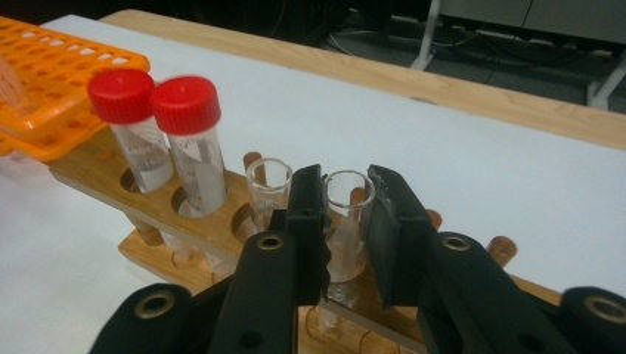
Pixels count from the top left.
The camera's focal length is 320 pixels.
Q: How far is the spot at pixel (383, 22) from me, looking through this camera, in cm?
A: 153.7 centimetres
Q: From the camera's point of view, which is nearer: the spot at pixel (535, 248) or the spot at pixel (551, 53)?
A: The spot at pixel (535, 248)
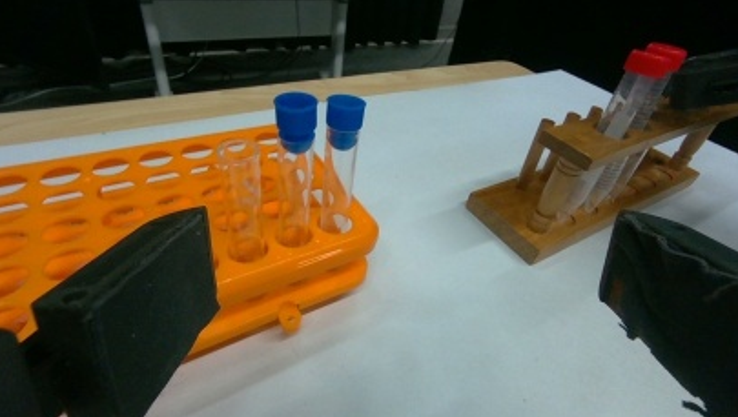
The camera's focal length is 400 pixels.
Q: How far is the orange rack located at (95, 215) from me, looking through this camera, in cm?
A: 18.6 centimetres
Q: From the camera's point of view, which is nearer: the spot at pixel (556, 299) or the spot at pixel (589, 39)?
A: The spot at pixel (556, 299)
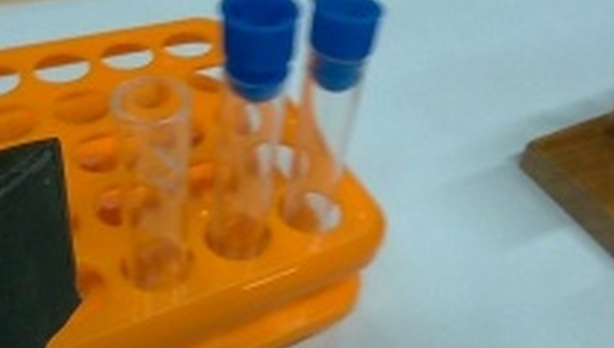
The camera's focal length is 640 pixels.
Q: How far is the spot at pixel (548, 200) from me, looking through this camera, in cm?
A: 27.2 centimetres
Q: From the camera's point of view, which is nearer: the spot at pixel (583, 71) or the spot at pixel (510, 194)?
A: The spot at pixel (510, 194)
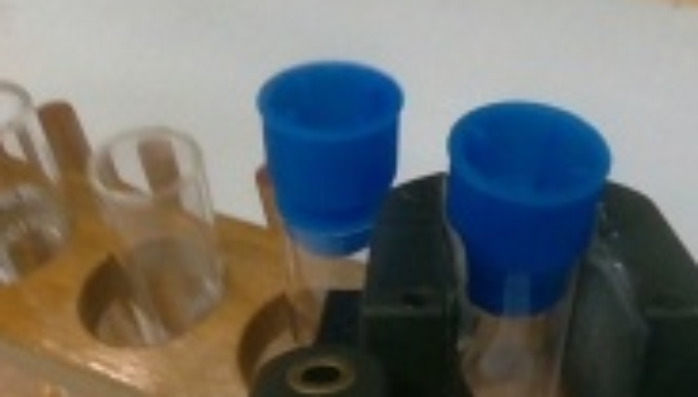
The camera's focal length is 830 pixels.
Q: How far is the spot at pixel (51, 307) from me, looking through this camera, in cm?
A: 13.1 centimetres
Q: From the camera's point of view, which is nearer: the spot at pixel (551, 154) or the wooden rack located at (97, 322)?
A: The spot at pixel (551, 154)
